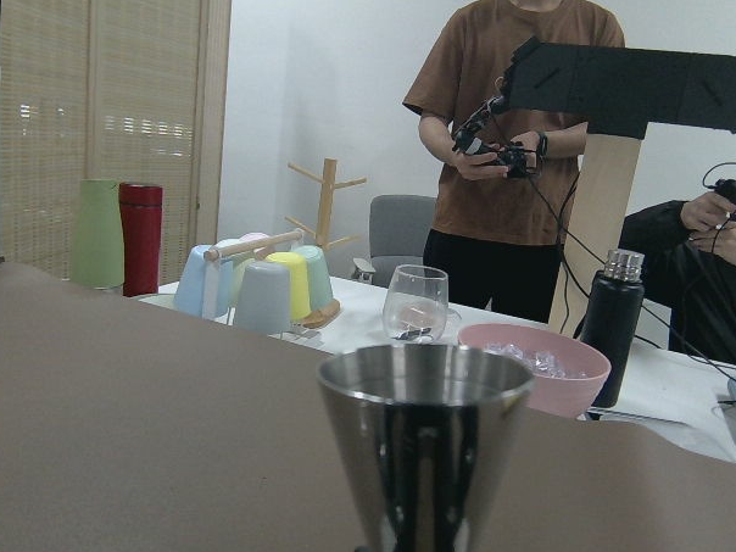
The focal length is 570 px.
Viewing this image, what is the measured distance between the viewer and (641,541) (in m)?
0.369

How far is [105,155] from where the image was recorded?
158.7cm

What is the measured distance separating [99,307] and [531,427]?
0.498m

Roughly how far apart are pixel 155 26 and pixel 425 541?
183.3cm

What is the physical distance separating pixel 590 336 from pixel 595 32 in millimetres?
890

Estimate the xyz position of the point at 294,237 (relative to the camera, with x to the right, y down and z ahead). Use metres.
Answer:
(-0.117, -0.062, 0.900)

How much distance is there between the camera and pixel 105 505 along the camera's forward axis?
0.343 metres

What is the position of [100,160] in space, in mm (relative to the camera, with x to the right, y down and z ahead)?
(-738, -320, 1571)

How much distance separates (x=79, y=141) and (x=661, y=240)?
144.9cm

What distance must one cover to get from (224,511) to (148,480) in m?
0.060

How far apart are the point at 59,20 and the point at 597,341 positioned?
137.8 cm

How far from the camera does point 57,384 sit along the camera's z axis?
480 millimetres

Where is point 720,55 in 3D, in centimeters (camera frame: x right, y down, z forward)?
(59.1, -37.0, 93.6)

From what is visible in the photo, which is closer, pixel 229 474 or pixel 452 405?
pixel 452 405

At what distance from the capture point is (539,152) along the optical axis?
1316 millimetres

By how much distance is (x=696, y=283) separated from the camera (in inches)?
52.98

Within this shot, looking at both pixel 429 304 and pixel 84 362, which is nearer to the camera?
pixel 84 362

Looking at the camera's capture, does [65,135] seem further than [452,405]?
Yes

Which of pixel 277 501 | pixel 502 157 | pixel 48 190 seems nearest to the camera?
pixel 277 501

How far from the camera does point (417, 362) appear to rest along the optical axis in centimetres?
14.6

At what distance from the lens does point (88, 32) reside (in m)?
1.444

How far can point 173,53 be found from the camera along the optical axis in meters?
1.735

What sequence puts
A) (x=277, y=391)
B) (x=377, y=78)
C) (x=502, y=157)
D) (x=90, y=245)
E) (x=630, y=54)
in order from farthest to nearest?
(x=377, y=78), (x=502, y=157), (x=630, y=54), (x=90, y=245), (x=277, y=391)
